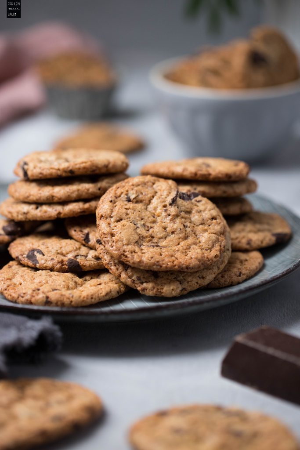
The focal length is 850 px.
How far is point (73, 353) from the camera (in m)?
0.441
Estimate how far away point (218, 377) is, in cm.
42.5
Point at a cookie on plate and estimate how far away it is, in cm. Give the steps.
Position in the image: (160, 226)
Opposite edges: (97, 209), (225, 243)
Apparent span = sqrt((225 - 97)^2 + (243 - 209)^2) = 132 px
Actual span: about 7.3 cm
Distance from the camera = focal length * actual span / apparent span = 850 * 7.3 / 132 = 47.0 cm
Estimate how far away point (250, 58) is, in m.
0.694
